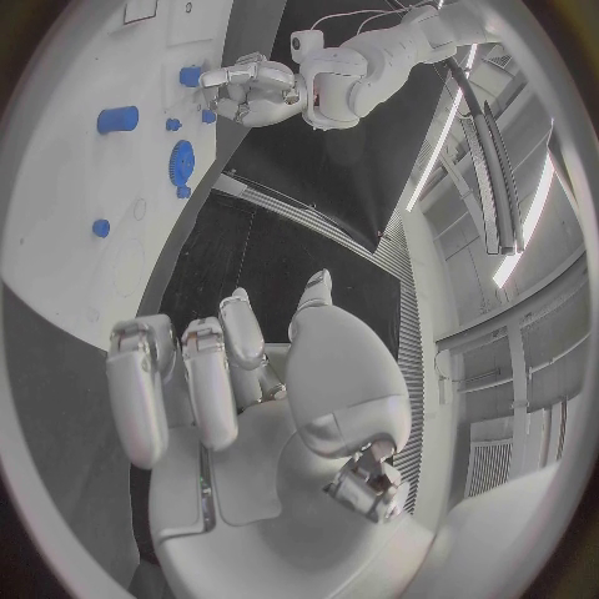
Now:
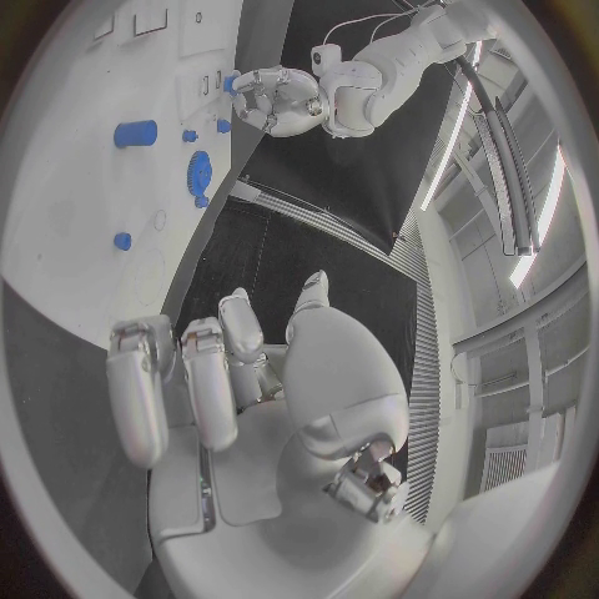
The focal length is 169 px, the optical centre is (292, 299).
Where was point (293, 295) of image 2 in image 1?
[278, 292]
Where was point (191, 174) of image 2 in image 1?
[173, 163]
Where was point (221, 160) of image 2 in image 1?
[205, 151]
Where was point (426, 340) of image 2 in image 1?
[410, 337]
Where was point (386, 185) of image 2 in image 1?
[372, 184]
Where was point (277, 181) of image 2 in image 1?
[263, 177]
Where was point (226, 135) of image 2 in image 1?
[211, 126]
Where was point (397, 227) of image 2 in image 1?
[382, 227]
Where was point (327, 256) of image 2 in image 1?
[313, 253]
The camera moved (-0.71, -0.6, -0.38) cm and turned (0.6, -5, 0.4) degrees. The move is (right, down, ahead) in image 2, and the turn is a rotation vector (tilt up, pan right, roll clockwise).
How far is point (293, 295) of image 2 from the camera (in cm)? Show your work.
In image 1: (278, 292)
Lens distortion: small
Without the rotation = (278, 292) rotated by (-0.6, 5, -0.4) degrees = (293, 294)
Shift in y = 294 − 295 = -1 px, too small to triangulate
Depth by eye ≈ 87.3 cm
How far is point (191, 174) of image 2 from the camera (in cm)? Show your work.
In image 1: (173, 163)
Lens distortion: too large to triangulate
Depth by eye ≈ 20.5 cm
